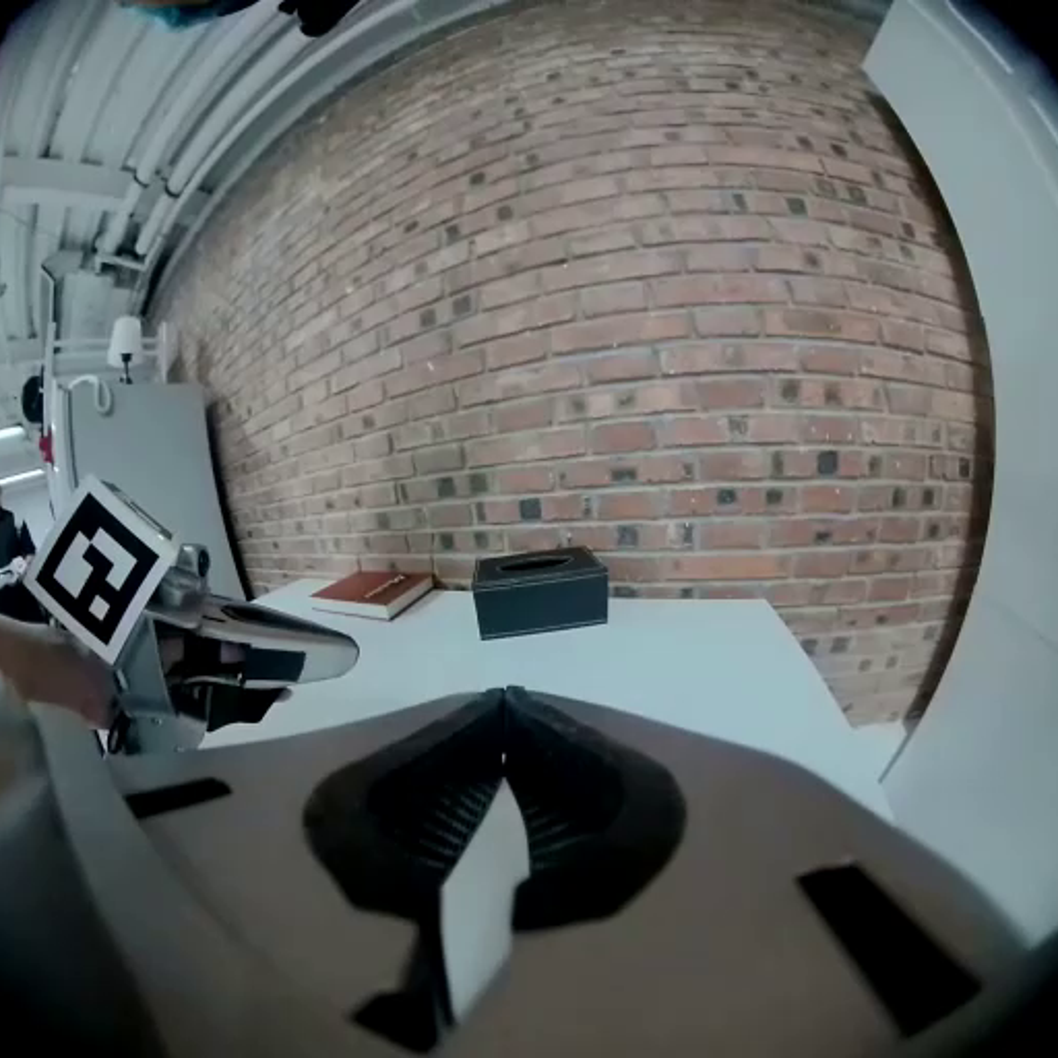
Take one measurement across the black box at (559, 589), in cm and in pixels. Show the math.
Real size: about 19.0 cm
Opposite edges: (476, 600), (605, 583)
Size in the image = sqrt((605 - 476)^2 + (600 - 583)^2) = 130 px
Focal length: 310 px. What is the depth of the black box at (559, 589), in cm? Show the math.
Depth = focal length * real size / size in the image = 310 * 19.0 / 130 = 45.3 cm
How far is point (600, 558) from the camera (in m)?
0.55
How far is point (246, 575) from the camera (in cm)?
100.6
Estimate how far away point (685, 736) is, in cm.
7.0
